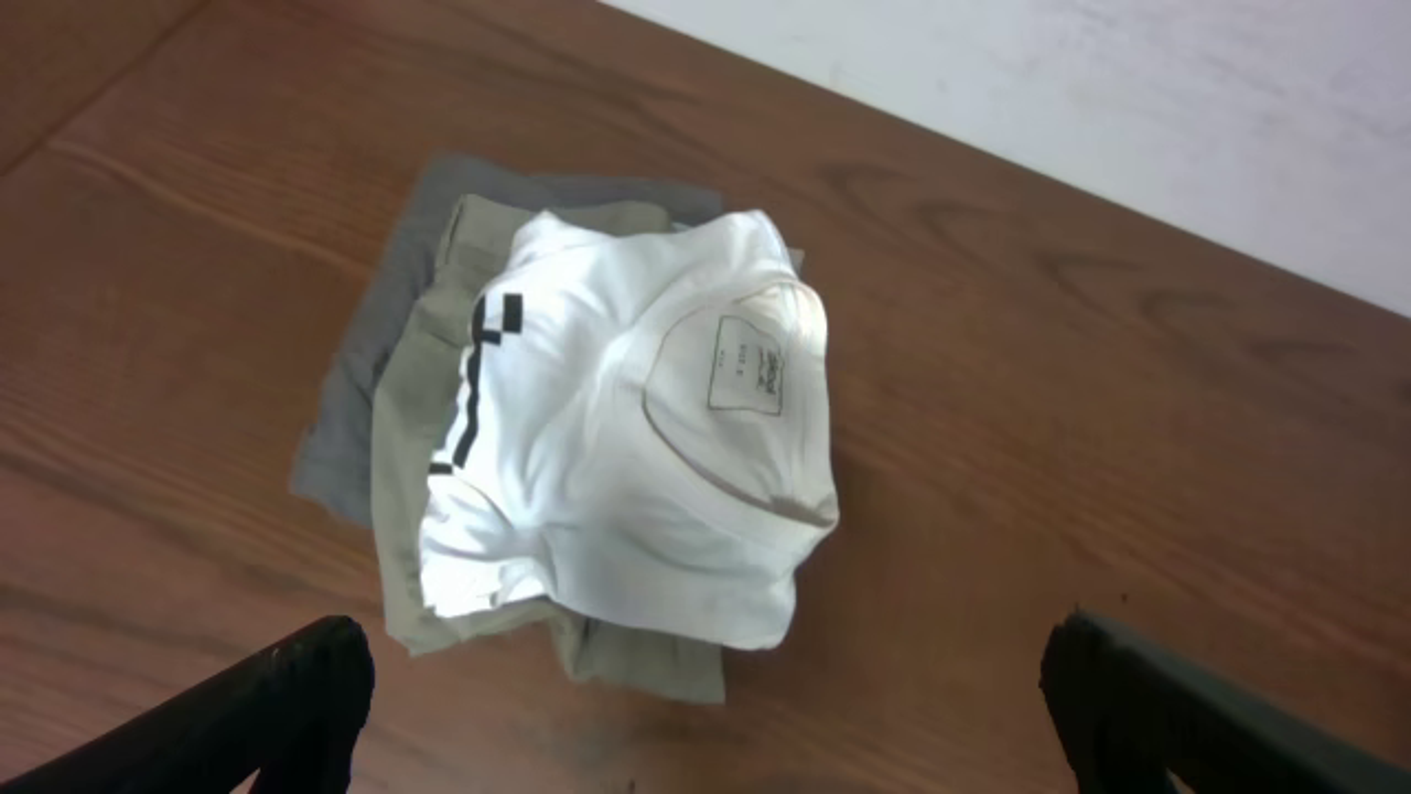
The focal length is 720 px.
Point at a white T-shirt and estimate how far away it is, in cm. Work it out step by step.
Position in the image: (633, 497)
Edge pixels: (618, 623), (659, 235)
Size in the image = √((659 − 618)² + (623 − 235)²) = 390 px
Physical size ≈ 20.6 cm
Distance from the camera = focal length × physical size ÷ size in the image = 720 × 20.6 ÷ 390 = 38.0 cm
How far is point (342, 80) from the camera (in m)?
0.560
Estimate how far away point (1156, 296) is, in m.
0.606
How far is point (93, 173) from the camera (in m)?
0.488
